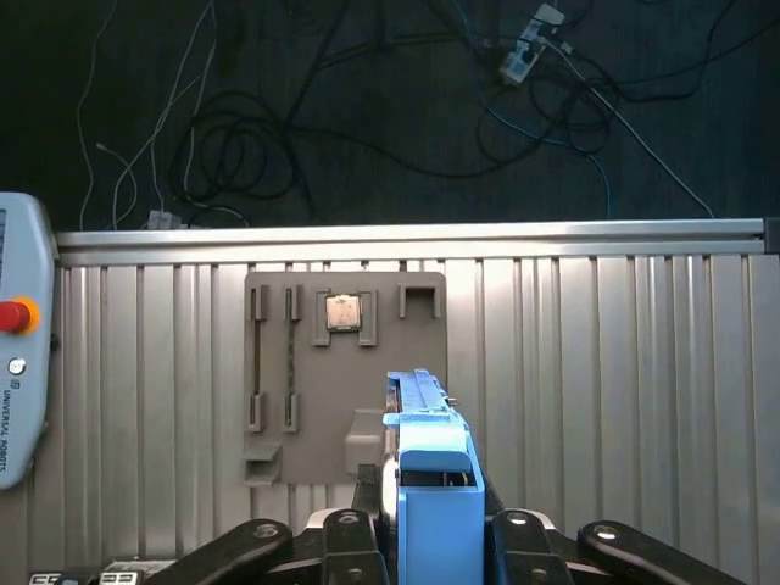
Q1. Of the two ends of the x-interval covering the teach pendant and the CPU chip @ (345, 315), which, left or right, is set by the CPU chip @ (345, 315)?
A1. Right.

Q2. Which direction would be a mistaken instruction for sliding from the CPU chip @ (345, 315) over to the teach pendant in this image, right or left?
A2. Right.

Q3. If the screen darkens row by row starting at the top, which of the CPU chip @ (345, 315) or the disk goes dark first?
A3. The CPU chip.

